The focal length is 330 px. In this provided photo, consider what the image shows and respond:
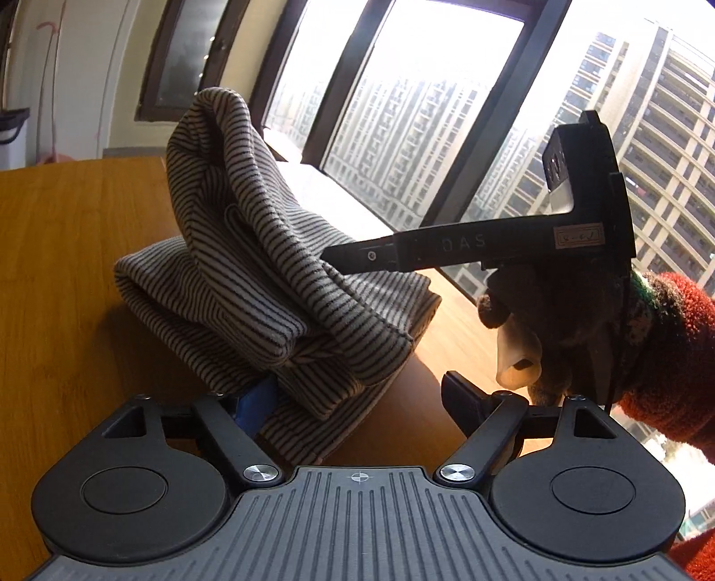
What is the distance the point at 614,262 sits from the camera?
0.452ft

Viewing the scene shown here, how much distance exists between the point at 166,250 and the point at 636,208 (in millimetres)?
892

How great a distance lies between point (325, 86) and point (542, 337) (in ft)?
5.01

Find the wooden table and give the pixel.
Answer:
(67, 268)

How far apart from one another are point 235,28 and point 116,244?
175.6 centimetres

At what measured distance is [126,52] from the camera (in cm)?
98.2

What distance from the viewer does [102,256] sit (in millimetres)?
200

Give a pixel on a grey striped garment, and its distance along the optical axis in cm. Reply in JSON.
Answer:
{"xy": [268, 277], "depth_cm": 14.6}

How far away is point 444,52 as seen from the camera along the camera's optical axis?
87.1 centimetres

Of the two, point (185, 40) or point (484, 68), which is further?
point (185, 40)

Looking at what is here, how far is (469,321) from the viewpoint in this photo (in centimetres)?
36.3

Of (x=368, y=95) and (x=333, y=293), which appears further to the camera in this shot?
(x=368, y=95)

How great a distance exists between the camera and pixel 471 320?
36.7 centimetres

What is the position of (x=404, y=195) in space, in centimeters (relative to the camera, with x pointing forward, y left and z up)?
(113.0, -15.8, 34.8)

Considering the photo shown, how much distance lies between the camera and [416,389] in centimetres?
23.3

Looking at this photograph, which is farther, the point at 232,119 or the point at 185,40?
the point at 185,40

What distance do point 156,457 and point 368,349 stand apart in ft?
0.30

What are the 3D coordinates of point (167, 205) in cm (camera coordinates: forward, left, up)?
(28.9, 19.3, 9.1)

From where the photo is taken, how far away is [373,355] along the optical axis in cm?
13.5
